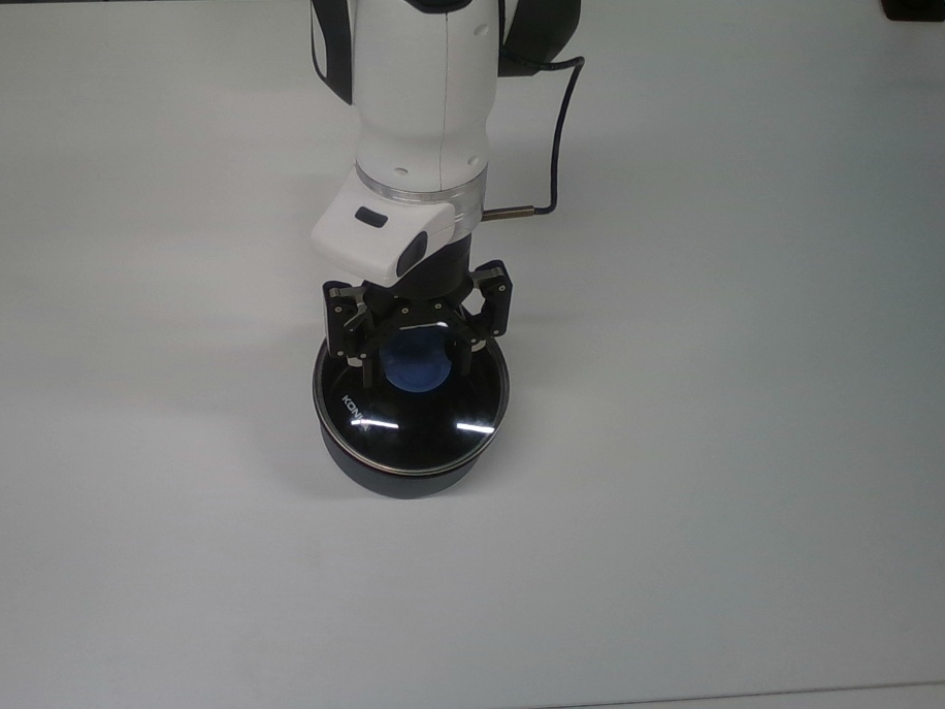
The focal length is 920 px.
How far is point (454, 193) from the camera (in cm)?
57.8
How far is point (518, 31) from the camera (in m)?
0.597
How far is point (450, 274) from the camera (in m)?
0.640
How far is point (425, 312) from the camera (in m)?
0.695
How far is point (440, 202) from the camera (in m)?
0.577
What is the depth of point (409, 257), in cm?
57.9
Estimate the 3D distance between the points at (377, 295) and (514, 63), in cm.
18.8
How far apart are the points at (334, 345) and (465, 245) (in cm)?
13.6
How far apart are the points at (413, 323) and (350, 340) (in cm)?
5.2
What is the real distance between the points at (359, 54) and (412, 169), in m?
0.076
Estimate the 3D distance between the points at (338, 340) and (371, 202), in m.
0.148
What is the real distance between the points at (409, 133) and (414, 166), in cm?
2.5
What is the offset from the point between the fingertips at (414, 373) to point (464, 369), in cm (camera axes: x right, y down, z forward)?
4.1, -0.3, -1.1
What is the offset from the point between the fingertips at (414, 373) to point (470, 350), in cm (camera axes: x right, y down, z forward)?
4.4, -1.9, -2.7
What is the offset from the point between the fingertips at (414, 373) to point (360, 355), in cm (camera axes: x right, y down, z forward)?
-4.5, -1.5, -4.6
